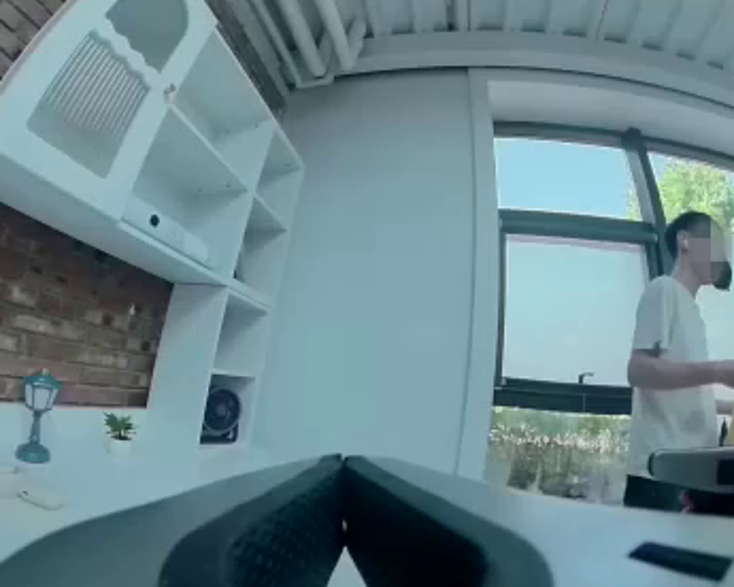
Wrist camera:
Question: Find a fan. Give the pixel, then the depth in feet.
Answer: (220, 415), 3 ft

